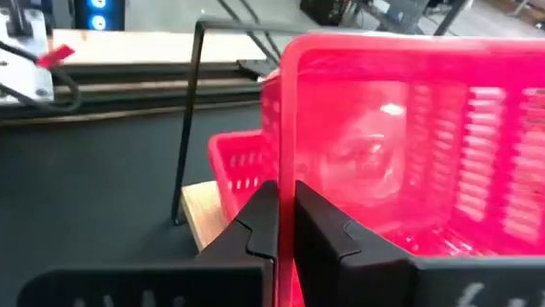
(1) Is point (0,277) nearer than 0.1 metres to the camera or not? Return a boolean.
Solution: False
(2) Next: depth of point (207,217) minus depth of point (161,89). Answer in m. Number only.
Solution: -0.135
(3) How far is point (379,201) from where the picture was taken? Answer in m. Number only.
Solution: 0.207
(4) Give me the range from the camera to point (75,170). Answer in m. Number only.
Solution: 0.274
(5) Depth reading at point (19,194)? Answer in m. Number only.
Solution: 0.243
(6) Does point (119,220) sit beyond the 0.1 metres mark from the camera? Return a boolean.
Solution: True
